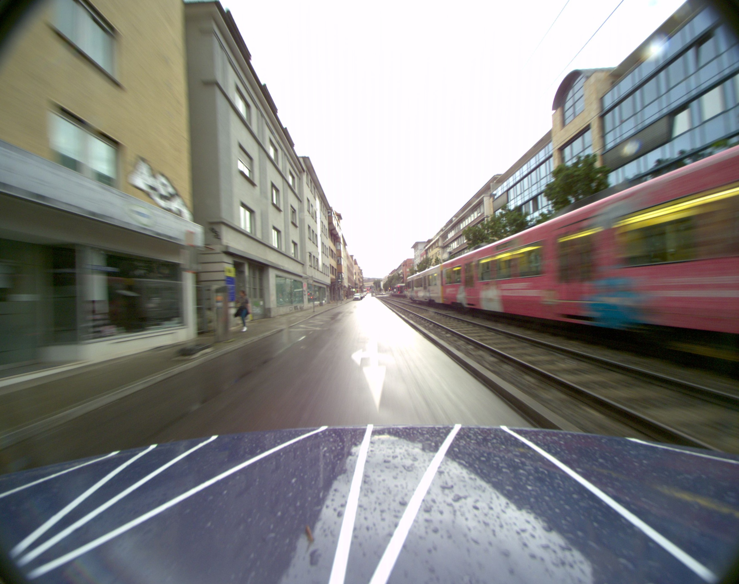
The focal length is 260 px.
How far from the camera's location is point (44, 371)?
212 inches

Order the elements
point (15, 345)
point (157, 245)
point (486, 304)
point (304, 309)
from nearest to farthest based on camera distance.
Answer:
point (15, 345), point (157, 245), point (486, 304), point (304, 309)

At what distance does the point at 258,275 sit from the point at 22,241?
1040 centimetres

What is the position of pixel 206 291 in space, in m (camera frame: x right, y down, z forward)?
(-6.91, -0.15, 10.91)

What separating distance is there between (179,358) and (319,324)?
8461 millimetres

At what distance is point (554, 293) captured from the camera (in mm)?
7476

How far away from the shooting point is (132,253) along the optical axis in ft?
22.3

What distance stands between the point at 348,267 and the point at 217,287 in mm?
66424

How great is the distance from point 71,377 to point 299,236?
19.7 meters

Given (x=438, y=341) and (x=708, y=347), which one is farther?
(x=438, y=341)

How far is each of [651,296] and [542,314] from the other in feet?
10.8

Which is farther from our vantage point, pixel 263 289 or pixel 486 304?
pixel 263 289

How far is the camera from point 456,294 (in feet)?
52.5

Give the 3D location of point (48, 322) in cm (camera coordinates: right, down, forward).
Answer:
(-695, 60, 559)

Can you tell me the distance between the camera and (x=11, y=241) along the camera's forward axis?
4.70 metres

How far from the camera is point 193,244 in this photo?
240 inches

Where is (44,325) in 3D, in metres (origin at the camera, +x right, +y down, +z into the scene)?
(-6.99, 0.66, 5.56)

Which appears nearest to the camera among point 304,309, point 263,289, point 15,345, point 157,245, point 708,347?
point 708,347

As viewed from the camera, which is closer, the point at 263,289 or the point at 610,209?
the point at 610,209

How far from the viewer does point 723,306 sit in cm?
389

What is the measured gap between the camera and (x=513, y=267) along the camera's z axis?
45.4 feet

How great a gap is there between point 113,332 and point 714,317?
42.3ft

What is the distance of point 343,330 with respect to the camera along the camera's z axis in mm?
11711
